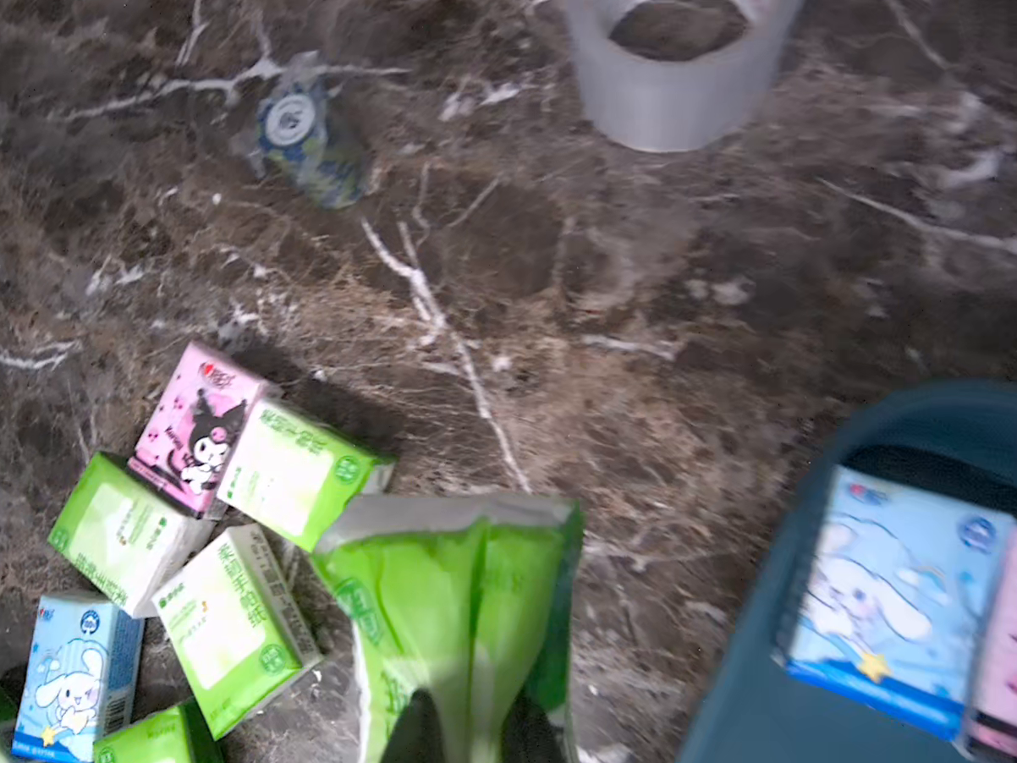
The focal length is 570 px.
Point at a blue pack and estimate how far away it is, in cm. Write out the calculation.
Position in the image: (85, 639)
Edges: (27, 670), (133, 690)
Size in pixels = sqrt((133 - 27)^2 + (690 - 670)^2) = 108 px
Physical size ≈ 5.5 cm
Depth = focal length * physical size / size in pixels = 570 * 5.5 / 108 = 29.0 cm
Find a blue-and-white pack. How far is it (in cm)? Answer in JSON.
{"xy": [886, 631], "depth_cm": 19.6}
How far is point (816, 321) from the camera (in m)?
0.249
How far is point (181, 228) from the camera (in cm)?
35.8
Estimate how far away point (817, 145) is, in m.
0.263
